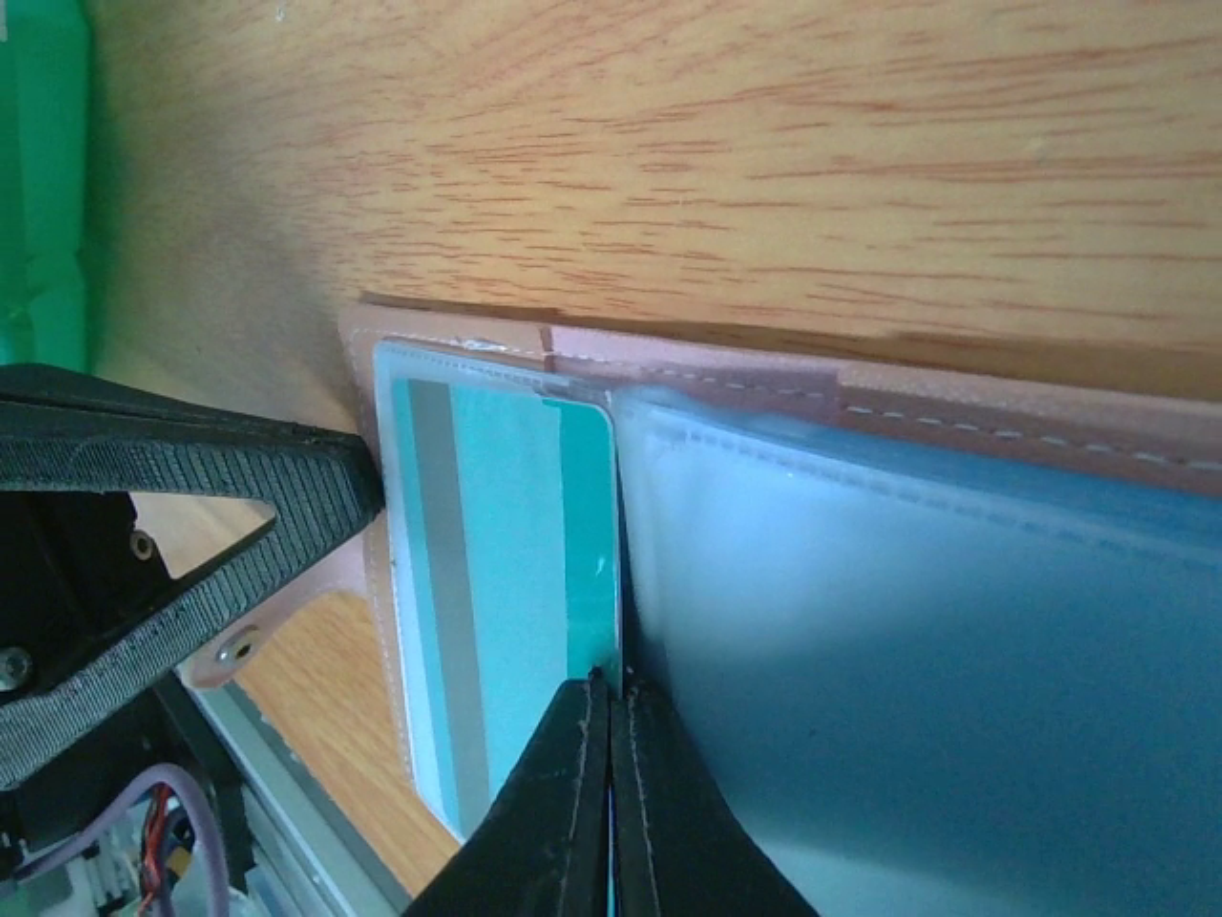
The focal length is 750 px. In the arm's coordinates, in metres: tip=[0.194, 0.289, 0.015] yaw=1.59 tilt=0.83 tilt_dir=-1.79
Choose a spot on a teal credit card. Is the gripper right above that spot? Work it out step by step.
Teal credit card: pixel (499, 467)
Where the gripper would land: (610, 719)
Error right in the picture ≈ -0.024 m
Error up in the picture ≈ 0.027 m
Picture right, in the arm's axes = (cos(yaw), sin(yaw)) = (cos(1.59), sin(1.59)) = (-0.019, 1.000)
Picture up, in the arm's axes = (-sin(yaw), cos(yaw)) = (-1.000, -0.019)
Move = error right × picture right + error up × picture up = -0.024 × (-0.019, 1.000) + 0.027 × (-1.000, -0.019) = (-0.027, -0.025) m
Target = tip + move = (0.194, 0.289) + (-0.027, -0.025) = (0.167, 0.264) m
Length of the move = √((-0.027)² + (-0.025)²) = 0.037 m
Lined up (within 0.02 m)? 0.037 ≥ 0.02, so no
